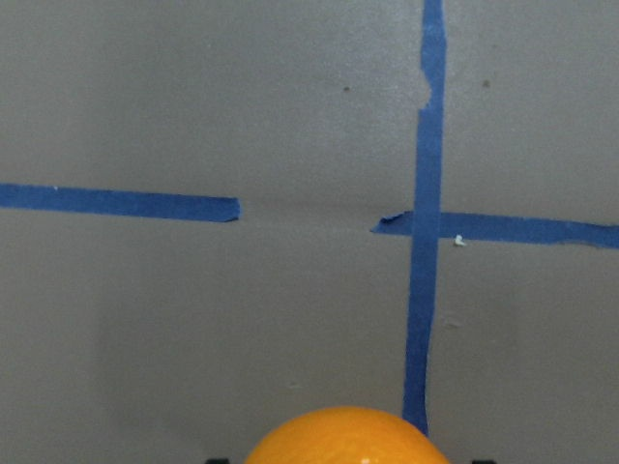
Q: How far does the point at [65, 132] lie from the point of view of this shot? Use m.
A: That's 0.182m.
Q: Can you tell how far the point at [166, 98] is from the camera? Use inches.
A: Close to 7.2in.
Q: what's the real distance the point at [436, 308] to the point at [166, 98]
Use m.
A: Around 0.136m.
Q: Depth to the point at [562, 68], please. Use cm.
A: 17.7cm from the camera.
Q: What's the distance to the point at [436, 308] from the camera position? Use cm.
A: It's about 16.8cm away.
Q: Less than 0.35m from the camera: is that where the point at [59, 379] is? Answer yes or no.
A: Yes
